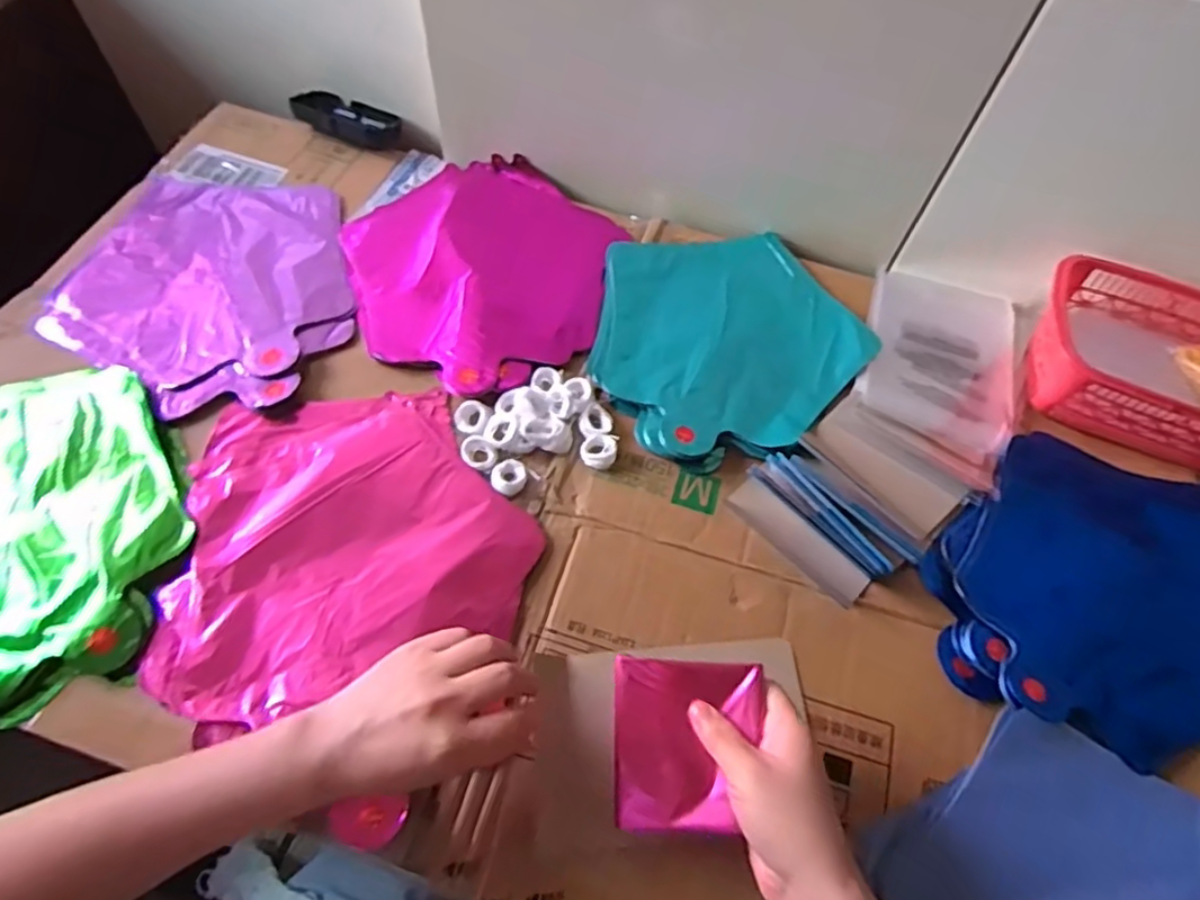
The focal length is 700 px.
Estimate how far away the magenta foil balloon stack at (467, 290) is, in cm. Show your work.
Opposite edges: (340, 239), (629, 239)
Actual size ≈ 25.7 cm
Size in the image = 629 - 340 = 289 px
Depth = focal length · actual size / size in the image = 700 · 25.7 / 289 = 62.2 cm
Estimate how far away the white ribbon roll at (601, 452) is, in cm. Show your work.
Opposite edges: (579, 452), (618, 452)
Actual size ≈ 3.0 cm
Size in the image = 618 - 579 = 39 px
Depth = focal length · actual size / size in the image = 700 · 3.0 / 39 = 53.8 cm
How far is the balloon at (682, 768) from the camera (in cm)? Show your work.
Opposite edges: (690, 661), (691, 832)
Actual size ≈ 9.9 cm
Size in the image = √((691 - 690)² + (832 - 661)²) = 171 px
Depth = focal length · actual size / size in the image = 700 · 9.9 / 171 = 40.5 cm
